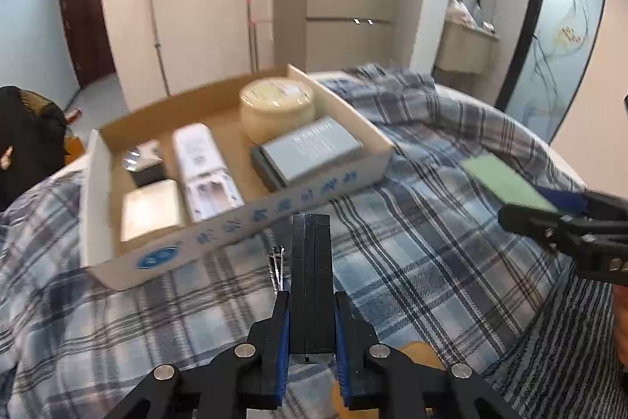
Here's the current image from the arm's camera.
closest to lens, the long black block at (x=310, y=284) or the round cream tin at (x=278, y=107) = The long black block.
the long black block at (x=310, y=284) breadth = 1.7 centimeters.
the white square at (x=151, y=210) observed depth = 17.1 centimeters.
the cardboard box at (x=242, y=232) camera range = 17.7 centimeters.
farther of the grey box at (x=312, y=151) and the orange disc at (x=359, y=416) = The grey box.
